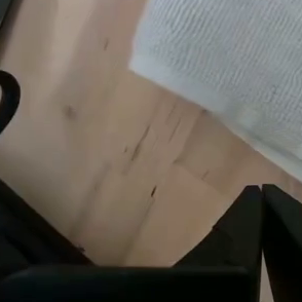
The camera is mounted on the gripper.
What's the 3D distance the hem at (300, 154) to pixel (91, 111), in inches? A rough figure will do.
4 in.
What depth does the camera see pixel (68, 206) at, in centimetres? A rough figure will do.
19 cm.
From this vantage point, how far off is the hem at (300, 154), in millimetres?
120 mm.
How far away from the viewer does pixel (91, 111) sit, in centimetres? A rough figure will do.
18 cm.
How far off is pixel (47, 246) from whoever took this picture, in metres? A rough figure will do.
0.18 m.
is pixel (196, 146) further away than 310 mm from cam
No.
